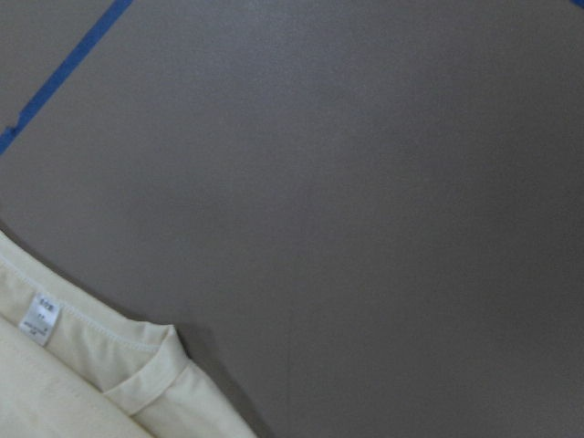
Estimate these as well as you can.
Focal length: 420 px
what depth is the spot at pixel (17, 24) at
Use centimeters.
~27.7 cm.

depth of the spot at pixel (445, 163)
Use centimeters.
~21.2 cm.

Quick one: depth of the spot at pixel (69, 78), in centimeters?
~26.6 cm.

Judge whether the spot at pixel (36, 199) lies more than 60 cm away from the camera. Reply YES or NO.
NO.

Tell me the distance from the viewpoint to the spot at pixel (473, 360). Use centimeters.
~20.4 cm.

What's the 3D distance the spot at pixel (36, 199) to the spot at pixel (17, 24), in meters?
~0.119 m.

